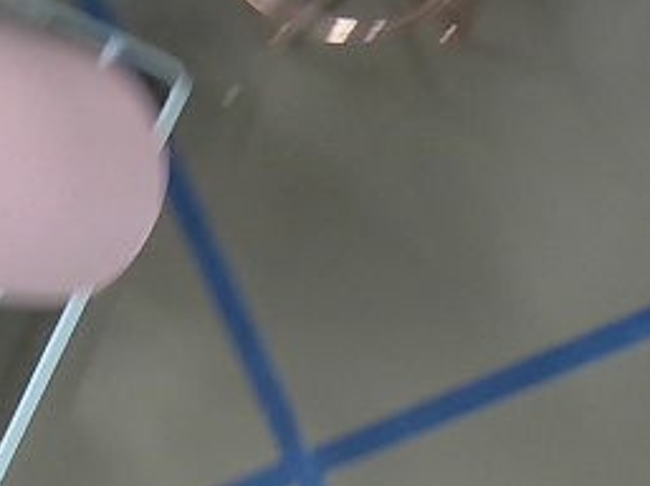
<question>What's the camera depth reading for the spot at <261, 391>?</question>
<answer>roughly 0.392 meters</answer>
<question>How far away from the viewer does the spot at <360, 373> sit?</question>
<answer>roughly 0.390 meters</answer>
<question>Give me the depth of the spot at <408, 1>.</question>
<answer>roughly 0.401 meters</answer>
<question>How far from the camera would you say the spot at <613, 431> is?</question>
<answer>roughly 0.382 meters</answer>
